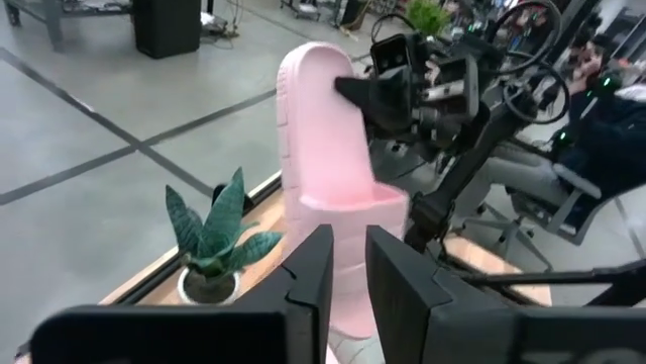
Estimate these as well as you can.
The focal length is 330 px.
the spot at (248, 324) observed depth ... 0.1 ft
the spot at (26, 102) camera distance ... 7.1 ft
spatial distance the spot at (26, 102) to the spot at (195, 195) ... 4.5 ft
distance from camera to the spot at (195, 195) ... 6.4 ft
